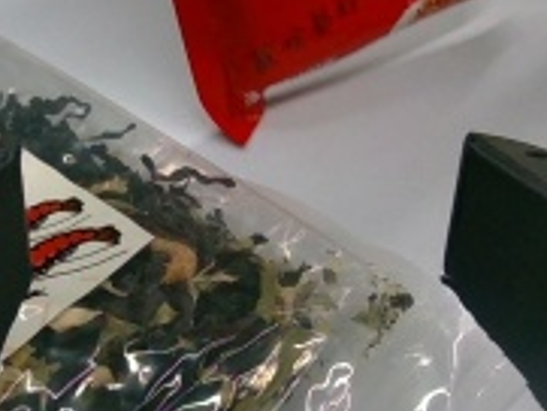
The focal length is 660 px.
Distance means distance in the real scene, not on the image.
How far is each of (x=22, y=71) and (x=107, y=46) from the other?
41 millimetres

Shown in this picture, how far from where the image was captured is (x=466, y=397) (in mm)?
180

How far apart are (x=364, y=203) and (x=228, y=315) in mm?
75

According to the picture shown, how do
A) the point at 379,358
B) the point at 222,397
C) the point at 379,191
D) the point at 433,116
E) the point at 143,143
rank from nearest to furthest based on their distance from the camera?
the point at 222,397, the point at 379,358, the point at 143,143, the point at 379,191, the point at 433,116

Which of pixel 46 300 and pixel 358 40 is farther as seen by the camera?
pixel 358 40

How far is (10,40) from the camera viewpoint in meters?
0.25

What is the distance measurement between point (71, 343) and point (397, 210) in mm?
118

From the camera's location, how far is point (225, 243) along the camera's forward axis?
181mm

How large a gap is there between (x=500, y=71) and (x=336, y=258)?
136mm

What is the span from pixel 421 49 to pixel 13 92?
165mm

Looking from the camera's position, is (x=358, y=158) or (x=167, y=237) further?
(x=358, y=158)

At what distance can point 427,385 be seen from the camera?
0.579 feet

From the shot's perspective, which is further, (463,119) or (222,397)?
(463,119)

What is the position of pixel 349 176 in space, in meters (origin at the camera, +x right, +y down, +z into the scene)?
(0.025, -0.010, 0.229)

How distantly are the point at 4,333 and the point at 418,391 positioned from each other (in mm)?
114

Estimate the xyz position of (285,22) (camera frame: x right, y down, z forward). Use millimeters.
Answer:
(3, -63, 229)

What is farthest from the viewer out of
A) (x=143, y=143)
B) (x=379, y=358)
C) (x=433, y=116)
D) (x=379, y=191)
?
(x=433, y=116)

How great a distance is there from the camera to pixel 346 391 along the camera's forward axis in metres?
0.17

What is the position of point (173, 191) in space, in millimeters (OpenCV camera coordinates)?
(-30, -4, 191)

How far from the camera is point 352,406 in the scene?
0.17m

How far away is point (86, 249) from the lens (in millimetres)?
166

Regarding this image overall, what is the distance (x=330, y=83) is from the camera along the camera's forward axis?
0.858 ft

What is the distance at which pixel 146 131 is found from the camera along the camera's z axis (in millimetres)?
210
